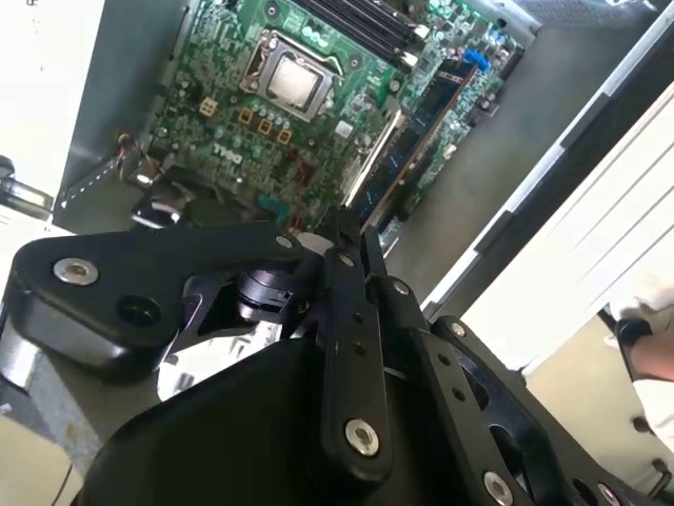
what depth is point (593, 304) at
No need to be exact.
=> 51 cm
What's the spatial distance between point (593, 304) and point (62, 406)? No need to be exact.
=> 58 cm
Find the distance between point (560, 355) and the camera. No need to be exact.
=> 175 cm
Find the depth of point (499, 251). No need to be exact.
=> 26 cm
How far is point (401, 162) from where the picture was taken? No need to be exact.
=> 15 cm
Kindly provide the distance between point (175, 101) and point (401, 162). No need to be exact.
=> 28 cm
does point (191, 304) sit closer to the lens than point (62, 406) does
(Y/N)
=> N
